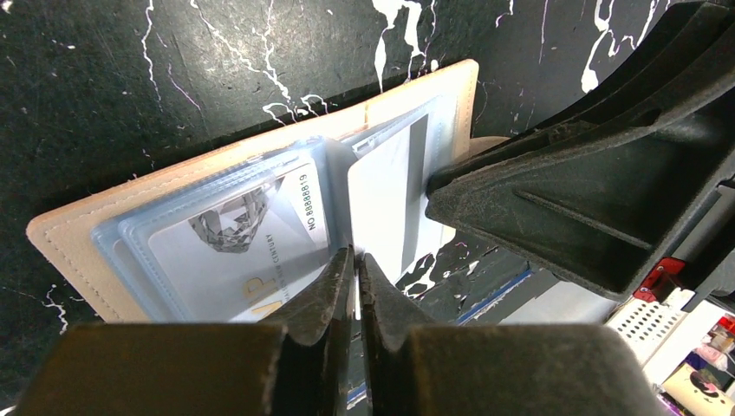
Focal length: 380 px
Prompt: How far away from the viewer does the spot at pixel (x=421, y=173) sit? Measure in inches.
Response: Roughly 6.4 in.

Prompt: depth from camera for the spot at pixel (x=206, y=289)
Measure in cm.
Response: It's about 12.9 cm away.

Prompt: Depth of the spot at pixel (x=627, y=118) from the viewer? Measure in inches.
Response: 4.8 in.

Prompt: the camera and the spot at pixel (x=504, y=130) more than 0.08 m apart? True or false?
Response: True.

